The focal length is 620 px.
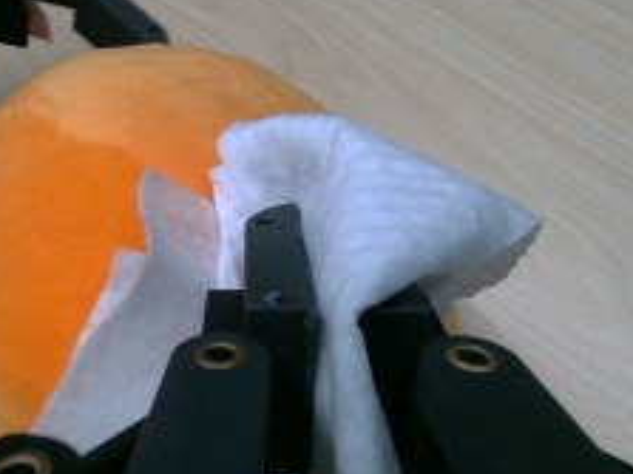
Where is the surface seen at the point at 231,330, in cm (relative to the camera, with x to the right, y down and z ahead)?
(-1.2, 1.3, 8.3)

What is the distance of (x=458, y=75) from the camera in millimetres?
272

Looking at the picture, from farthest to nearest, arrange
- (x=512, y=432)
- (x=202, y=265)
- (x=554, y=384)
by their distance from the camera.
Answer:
(x=554, y=384) > (x=202, y=265) > (x=512, y=432)

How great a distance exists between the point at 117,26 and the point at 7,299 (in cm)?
10.1

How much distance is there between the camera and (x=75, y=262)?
0.342 feet

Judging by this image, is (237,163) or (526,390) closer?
(526,390)

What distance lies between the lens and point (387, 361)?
0.079 metres

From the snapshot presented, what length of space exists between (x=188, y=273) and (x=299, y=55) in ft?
0.684

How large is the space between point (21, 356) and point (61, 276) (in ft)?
0.054

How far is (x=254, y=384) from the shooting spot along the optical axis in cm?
6.3

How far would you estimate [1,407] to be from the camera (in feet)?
0.322

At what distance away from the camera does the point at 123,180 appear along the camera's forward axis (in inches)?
4.49

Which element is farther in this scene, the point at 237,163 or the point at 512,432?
the point at 237,163

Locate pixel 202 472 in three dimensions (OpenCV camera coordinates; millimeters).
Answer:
(-10, 20, 52)

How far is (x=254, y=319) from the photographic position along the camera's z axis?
7.5 centimetres

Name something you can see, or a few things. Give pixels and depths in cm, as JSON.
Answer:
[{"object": "tissue", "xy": [356, 194], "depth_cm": 9.6}]

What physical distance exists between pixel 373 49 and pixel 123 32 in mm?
139

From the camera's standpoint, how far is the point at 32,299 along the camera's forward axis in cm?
11.4
